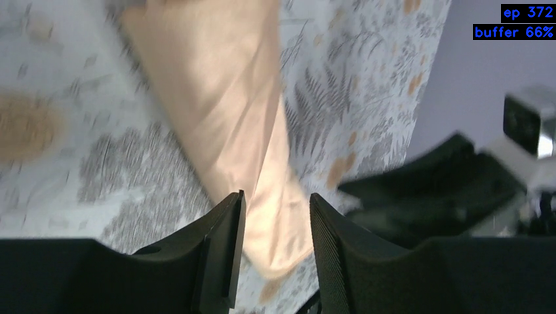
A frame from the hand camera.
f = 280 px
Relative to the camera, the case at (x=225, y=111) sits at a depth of 16.6 centimeters.
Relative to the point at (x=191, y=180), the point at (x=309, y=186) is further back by 14.5 centimeters.
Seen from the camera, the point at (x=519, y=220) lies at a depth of 20.4 centimeters.
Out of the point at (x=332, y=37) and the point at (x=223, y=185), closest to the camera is the point at (x=223, y=185).
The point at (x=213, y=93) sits 15.5 centimeters from the camera.
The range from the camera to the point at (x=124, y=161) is 15.7 centimeters.
